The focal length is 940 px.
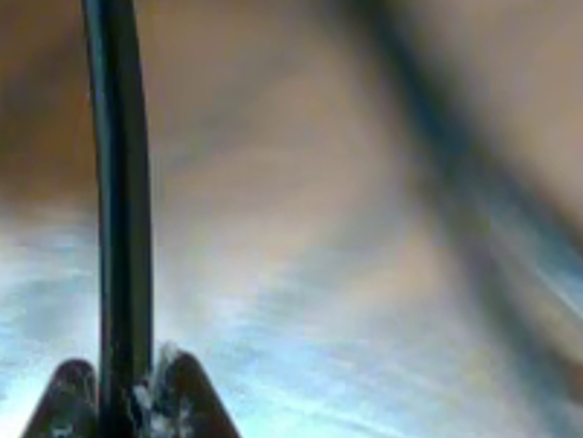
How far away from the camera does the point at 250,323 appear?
0.421ft

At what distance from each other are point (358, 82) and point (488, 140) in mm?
19

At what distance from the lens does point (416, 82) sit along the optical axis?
4.86 inches

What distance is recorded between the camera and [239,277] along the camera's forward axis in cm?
12.6

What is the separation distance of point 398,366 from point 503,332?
15mm

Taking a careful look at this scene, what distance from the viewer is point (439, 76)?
4.87 inches

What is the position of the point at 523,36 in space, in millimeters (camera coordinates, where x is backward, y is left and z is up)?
(-125, -29, 23)

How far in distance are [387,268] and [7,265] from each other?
0.164 feet

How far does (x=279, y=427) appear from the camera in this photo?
0.13 meters

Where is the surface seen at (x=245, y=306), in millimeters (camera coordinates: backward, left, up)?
(-128, 7, -11)

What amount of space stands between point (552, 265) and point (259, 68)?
48 millimetres

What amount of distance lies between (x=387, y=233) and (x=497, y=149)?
0.02 meters

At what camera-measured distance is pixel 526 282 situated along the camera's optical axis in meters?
0.13

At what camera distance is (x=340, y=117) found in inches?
4.84

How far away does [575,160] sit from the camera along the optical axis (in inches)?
5.15

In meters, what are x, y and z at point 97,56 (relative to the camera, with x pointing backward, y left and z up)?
(-0.113, 0.024, 0.020)

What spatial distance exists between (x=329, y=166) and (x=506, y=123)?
0.077ft

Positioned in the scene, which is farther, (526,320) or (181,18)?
(526,320)

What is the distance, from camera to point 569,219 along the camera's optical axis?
0.436ft
